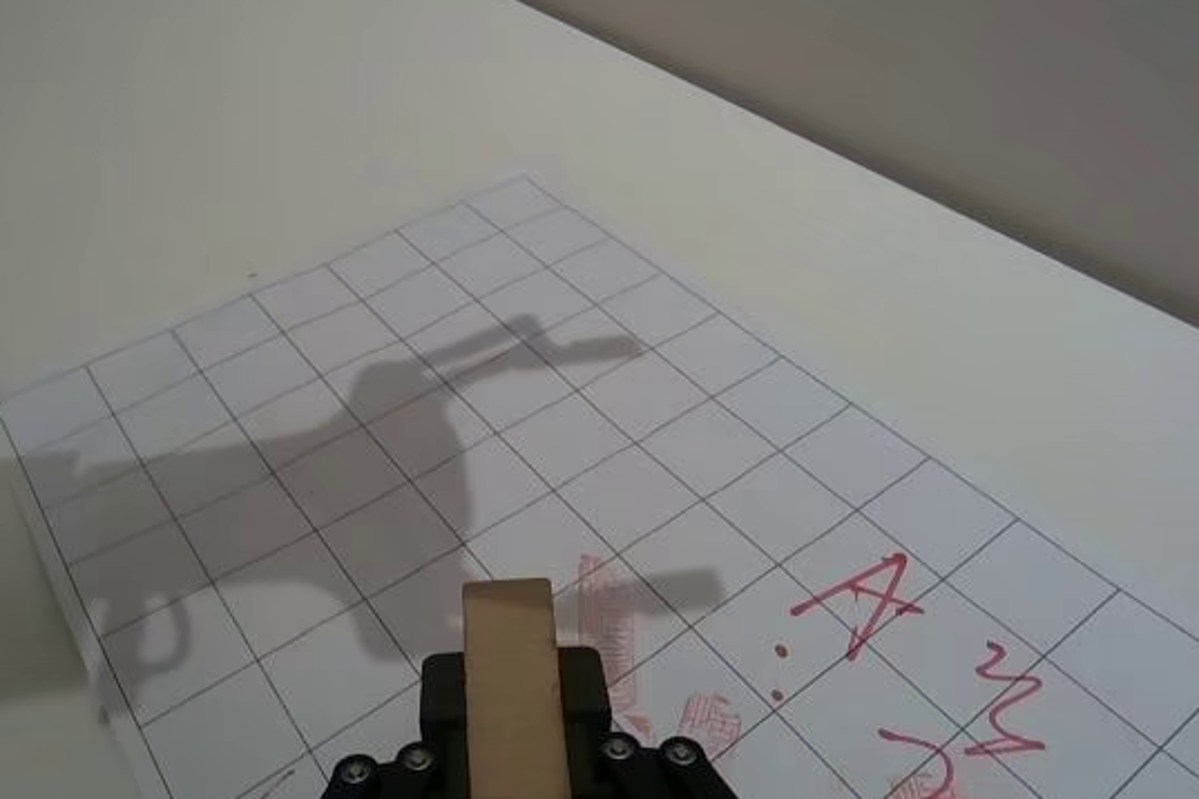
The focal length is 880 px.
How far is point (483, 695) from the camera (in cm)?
15.5
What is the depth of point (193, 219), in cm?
31.9
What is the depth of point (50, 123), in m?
0.371
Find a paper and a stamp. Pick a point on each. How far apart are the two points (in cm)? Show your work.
Paper: at (447, 320), depth ≈ 27.3 cm
Stamp: at (510, 713), depth ≈ 15.3 cm
Difference across the image ≈ 8.9 cm
Depth difference = 27.3 - 15.3 = 12.0 cm
Straight-line distance = √(difference across the image² + depth difference²) = √(8.9² + 12.0²) = 14.9 cm
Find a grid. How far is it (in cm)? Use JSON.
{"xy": [425, 400], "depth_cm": 25.4}
